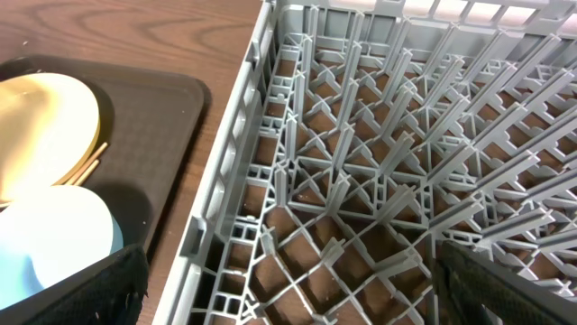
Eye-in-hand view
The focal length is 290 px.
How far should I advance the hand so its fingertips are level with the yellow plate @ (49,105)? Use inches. 11.8 in
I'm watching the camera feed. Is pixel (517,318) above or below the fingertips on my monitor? below
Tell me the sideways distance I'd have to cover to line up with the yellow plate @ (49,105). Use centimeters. 31.1 cm left
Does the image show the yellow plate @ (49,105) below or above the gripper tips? above
